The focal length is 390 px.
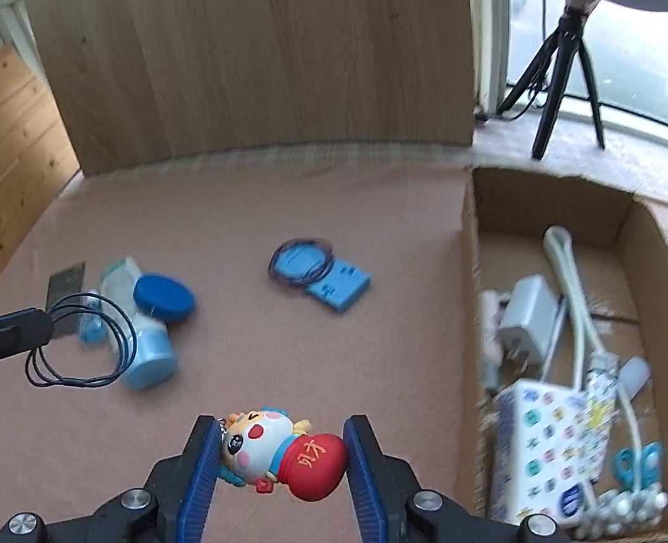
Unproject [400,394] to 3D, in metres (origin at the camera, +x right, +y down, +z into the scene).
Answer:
(0.044, 0.077, 0.238)

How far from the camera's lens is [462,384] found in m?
0.237

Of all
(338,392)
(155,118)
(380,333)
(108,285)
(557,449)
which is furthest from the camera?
(155,118)

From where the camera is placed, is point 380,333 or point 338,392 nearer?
point 338,392

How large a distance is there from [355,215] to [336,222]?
0.062 feet

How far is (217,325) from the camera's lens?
28.7 cm

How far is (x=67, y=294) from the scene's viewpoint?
0.331 meters

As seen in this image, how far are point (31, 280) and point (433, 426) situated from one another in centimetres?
44.8

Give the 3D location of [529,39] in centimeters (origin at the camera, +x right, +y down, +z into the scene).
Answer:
(29.1, -34.2, 43.5)

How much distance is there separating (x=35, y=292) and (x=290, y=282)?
0.989ft

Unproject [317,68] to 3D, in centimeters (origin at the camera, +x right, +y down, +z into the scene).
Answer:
(-1.1, -23.0, 39.6)

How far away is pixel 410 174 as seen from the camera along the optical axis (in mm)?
385

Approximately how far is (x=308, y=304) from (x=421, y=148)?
251mm

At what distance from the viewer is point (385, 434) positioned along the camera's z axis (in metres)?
0.221

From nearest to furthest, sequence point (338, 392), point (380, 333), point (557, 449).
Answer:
point (557, 449)
point (338, 392)
point (380, 333)

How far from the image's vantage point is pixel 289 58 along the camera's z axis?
0.390 metres

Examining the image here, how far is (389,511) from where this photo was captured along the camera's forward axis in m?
0.073

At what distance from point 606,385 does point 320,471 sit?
0.204m

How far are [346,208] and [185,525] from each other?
32.0 centimetres

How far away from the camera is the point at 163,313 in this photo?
26.8cm

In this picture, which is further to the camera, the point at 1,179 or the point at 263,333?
the point at 1,179

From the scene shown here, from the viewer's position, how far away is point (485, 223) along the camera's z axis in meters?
0.318

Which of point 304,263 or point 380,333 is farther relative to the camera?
point 304,263
